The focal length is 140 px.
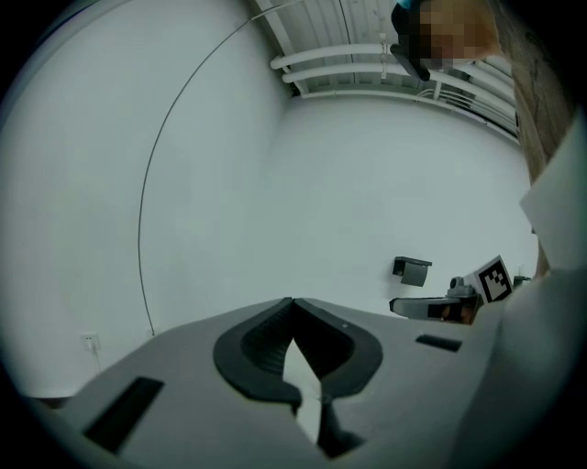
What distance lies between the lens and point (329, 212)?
0.873 metres

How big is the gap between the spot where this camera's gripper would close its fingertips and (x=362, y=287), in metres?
0.764

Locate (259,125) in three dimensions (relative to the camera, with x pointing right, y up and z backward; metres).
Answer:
(-0.291, 0.899, -0.978)

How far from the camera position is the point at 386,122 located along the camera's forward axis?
856 mm

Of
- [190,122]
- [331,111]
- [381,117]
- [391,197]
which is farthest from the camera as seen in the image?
[331,111]

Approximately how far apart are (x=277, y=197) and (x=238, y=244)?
467 millimetres

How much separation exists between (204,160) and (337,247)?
92.0cm

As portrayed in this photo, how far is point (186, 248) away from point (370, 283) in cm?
103.2

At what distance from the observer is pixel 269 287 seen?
90.2 centimetres

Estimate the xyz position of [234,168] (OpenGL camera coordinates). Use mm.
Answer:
(-405, 441, -854)

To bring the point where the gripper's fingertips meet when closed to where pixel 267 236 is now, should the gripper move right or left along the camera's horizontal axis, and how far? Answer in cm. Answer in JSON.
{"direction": "left", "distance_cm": 19.9}

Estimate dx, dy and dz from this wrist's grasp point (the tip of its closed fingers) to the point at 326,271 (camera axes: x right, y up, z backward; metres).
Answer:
(0.186, -0.183, -0.694)

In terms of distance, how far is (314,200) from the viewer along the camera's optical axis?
36.51 inches

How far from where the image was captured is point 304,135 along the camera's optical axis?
1093mm

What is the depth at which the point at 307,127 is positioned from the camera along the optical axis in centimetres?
110.1

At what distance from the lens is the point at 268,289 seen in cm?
89.9

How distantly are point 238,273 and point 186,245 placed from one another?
0.470 metres

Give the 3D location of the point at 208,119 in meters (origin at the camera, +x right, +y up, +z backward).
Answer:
(-0.481, 0.641, -0.579)

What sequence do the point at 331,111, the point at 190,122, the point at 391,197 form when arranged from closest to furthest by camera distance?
the point at 190,122 < the point at 391,197 < the point at 331,111

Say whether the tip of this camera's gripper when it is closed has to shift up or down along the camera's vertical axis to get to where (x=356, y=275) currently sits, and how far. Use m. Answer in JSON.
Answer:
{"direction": "down", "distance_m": 0.195}

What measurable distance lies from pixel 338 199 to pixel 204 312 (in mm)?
1180

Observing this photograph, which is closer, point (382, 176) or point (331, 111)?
point (382, 176)

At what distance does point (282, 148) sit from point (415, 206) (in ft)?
3.694

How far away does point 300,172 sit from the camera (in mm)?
1013

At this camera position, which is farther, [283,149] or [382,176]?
[283,149]

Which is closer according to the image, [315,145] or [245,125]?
[245,125]

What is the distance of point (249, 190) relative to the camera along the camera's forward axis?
1.040 meters
